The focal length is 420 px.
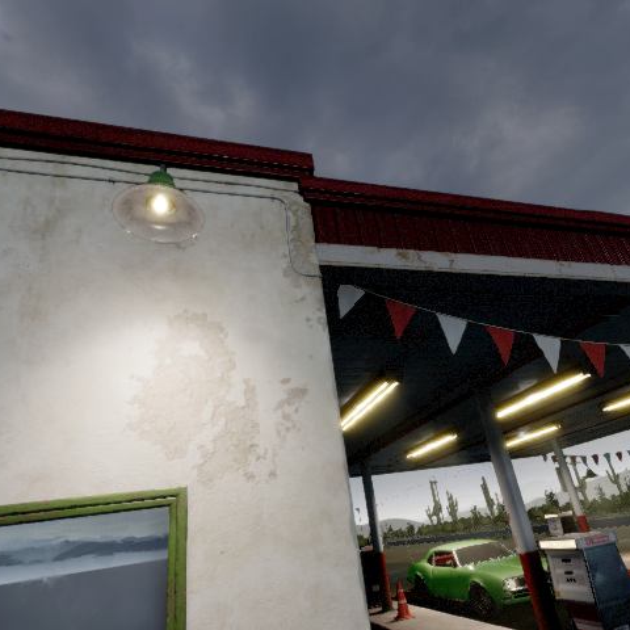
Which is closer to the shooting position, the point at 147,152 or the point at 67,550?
the point at 67,550

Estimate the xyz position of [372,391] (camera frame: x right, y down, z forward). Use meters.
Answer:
(0.95, 1.26, 6.72)

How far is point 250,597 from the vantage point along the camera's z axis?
202 cm

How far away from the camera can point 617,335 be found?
19.9ft

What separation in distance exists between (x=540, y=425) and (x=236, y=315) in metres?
12.7

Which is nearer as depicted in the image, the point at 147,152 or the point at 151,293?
the point at 151,293

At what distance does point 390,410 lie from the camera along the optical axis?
8405 mm

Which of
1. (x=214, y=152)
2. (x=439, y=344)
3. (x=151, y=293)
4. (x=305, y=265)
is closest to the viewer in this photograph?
(x=151, y=293)

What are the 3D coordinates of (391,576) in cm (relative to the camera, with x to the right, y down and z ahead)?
(369, 1245, 1912)

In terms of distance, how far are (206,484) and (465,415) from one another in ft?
28.7

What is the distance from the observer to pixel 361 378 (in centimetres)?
644

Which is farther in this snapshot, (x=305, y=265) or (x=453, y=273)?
(x=453, y=273)

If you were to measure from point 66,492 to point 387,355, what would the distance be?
425cm

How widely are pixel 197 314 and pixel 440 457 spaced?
548 inches

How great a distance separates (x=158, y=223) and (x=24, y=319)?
0.90 m

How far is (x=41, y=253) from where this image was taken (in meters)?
2.67

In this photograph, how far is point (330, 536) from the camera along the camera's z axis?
224 centimetres

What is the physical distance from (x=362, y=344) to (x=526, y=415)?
7609 millimetres

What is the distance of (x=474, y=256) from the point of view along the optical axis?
11.7 feet

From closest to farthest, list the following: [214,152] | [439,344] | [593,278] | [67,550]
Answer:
[67,550] < [214,152] < [593,278] < [439,344]

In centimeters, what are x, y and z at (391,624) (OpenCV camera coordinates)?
(174, 692, 896)

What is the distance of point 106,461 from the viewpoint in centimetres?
219

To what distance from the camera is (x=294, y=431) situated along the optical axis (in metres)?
2.48
